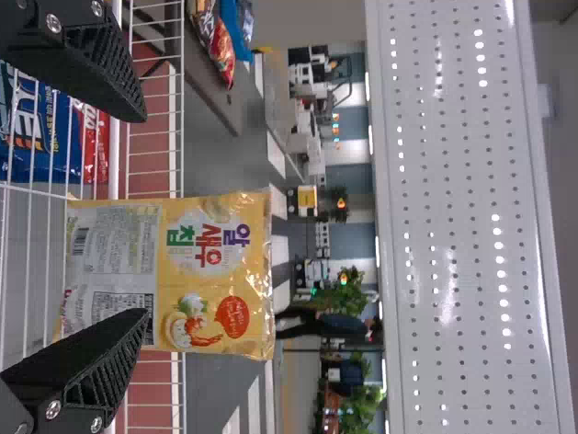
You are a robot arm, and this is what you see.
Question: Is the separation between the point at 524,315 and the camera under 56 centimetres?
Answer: Yes

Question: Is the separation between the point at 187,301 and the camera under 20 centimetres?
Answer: No

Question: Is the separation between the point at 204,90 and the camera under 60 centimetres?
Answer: No

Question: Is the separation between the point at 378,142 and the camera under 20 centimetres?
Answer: No

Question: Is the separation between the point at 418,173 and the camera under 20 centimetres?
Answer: No

